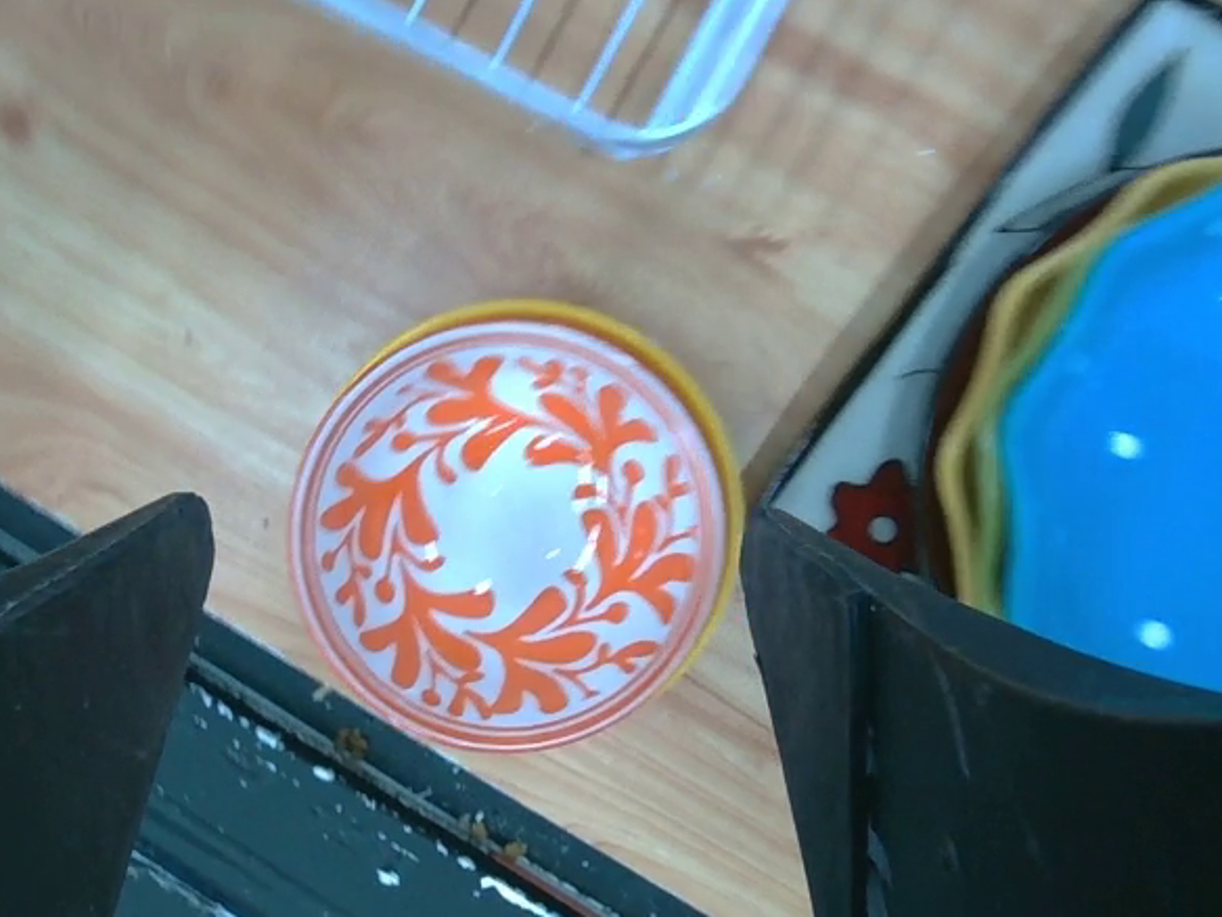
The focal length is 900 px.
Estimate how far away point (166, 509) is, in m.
0.13
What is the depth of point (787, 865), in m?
0.30
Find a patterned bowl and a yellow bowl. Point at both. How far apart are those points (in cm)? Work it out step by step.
Patterned bowl: at (507, 654), depth ≈ 24.5 cm
Yellow bowl: at (1036, 298), depth ≈ 23.9 cm
Gap in the image plane ≈ 17.1 cm
Depth gap = 24.5 − 23.9 = 0.6 cm
Straight-line distance = √(gap in the image plane² + depth gap²) = √(17.1² + 0.6²) = 17.1 cm
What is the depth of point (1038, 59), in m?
0.29
